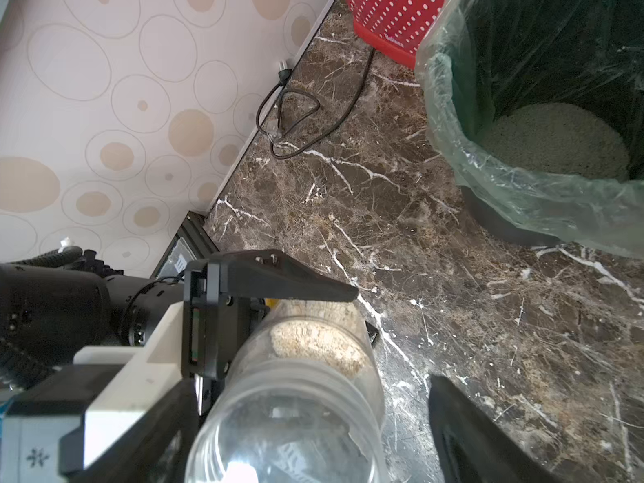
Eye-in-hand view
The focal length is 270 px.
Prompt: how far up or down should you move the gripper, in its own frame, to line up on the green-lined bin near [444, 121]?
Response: Up: 69 millimetres

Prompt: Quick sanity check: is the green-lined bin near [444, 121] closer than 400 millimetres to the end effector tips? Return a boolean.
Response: True

